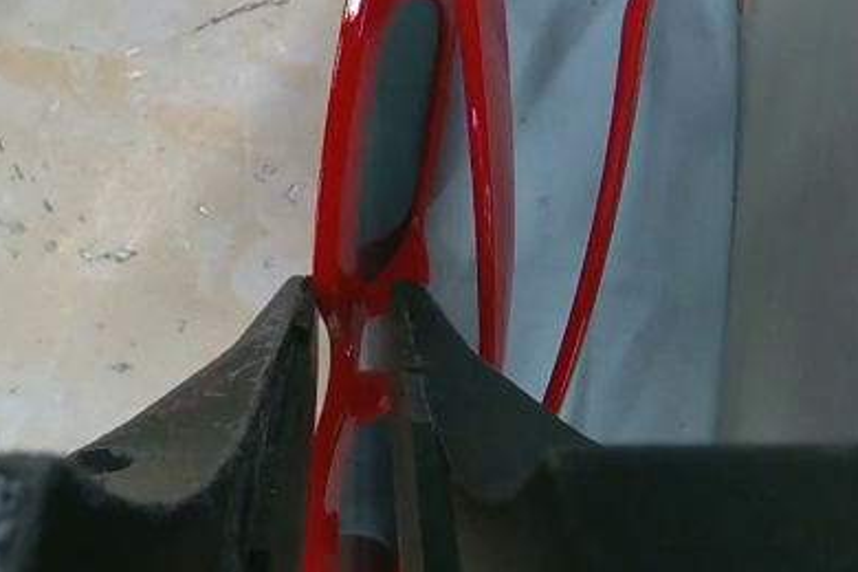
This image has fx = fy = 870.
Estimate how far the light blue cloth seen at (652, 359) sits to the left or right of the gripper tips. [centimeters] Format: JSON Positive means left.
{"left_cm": -5.8}

